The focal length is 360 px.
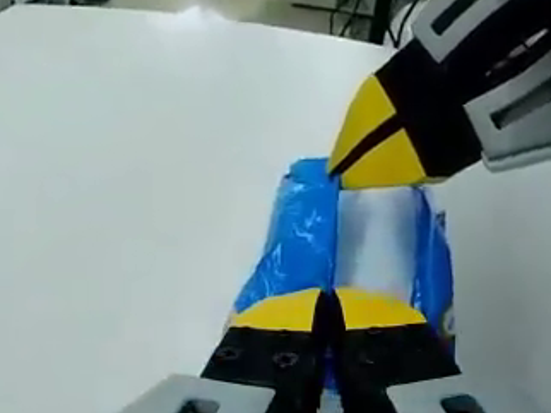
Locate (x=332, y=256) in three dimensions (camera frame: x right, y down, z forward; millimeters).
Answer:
(22, 20, 142)

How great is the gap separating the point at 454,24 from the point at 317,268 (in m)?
0.104

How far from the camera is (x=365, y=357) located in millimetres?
74

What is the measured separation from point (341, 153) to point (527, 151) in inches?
2.95

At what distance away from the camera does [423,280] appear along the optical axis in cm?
13.2

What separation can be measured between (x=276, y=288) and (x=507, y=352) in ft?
0.520

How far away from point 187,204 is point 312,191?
130 mm

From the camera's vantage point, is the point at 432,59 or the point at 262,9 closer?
the point at 432,59

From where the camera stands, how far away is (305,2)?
234.5 cm

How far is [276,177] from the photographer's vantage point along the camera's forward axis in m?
0.282

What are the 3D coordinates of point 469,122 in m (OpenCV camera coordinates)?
(0.063, -0.025, 0.103)

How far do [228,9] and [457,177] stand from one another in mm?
2702

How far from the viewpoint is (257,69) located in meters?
0.388

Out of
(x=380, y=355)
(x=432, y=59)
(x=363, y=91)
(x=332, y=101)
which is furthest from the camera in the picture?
(x=332, y=101)

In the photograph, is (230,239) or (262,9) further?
(262,9)

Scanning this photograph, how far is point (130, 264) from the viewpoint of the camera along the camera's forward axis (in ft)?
0.757

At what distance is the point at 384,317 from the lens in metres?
0.090

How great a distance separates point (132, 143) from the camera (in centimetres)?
30.8

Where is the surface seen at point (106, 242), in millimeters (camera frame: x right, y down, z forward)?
(-121, 30, 240)

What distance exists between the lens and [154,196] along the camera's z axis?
0.883 ft

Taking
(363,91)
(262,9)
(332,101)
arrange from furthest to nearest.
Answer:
(262,9) > (332,101) > (363,91)

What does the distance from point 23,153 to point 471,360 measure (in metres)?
0.407

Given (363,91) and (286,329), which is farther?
(363,91)
